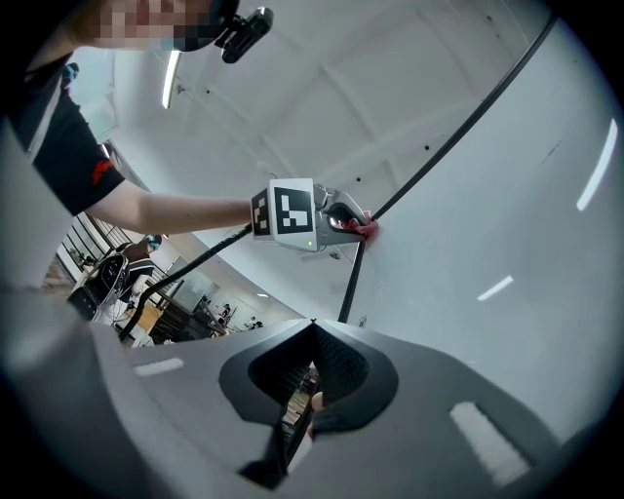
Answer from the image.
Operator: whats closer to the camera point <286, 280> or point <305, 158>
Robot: point <305, 158>
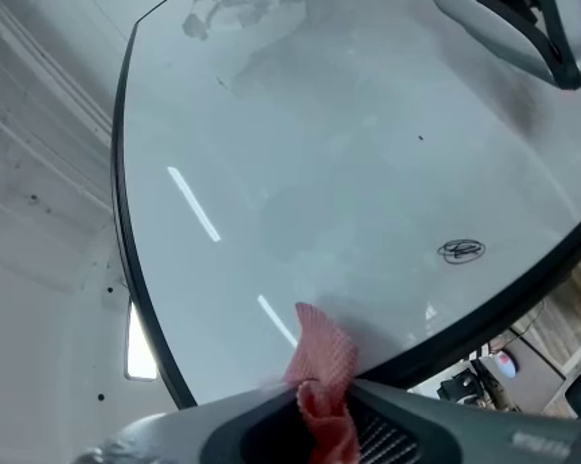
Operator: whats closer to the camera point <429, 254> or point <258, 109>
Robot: point <429, 254>
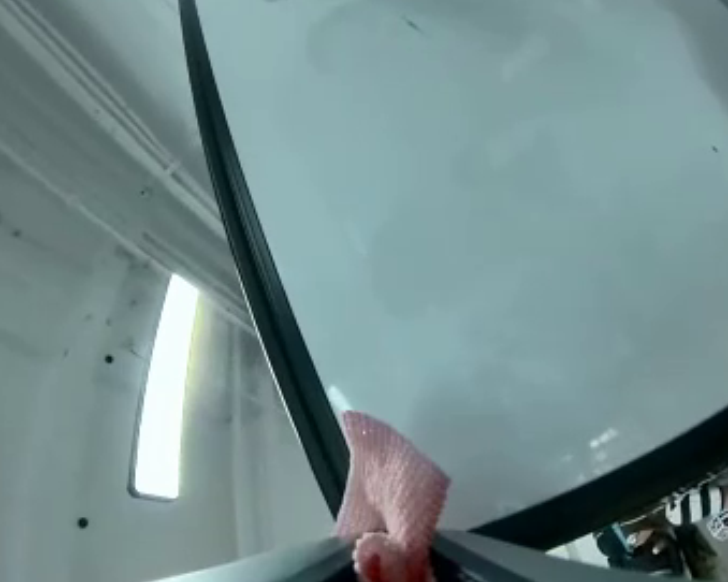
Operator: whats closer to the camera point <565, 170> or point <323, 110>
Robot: point <565, 170>
